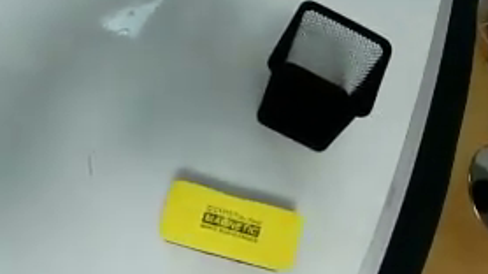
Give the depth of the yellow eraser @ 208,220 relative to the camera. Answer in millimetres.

Around 283 millimetres.

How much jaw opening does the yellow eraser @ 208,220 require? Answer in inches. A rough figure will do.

Around 2 inches.

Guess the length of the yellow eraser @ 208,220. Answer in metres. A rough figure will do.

Around 0.11 metres.

